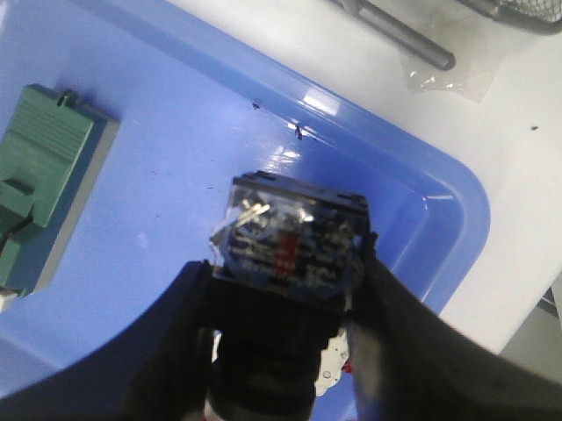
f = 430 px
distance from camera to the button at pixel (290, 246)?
10.8 cm.

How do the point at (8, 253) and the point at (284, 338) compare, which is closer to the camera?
The point at (284, 338).

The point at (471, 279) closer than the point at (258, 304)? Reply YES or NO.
NO.

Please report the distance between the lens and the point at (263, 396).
10.5 cm.

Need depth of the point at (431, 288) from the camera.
22.8 cm.

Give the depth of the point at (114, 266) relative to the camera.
27.1 cm.

